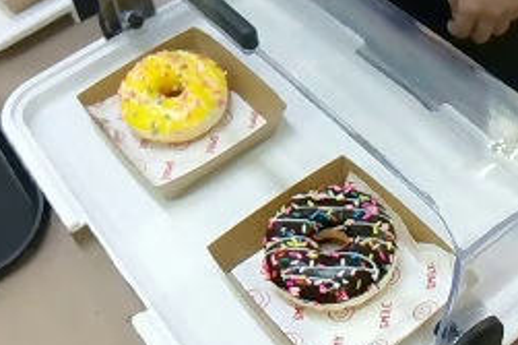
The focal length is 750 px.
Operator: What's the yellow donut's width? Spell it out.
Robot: four inches
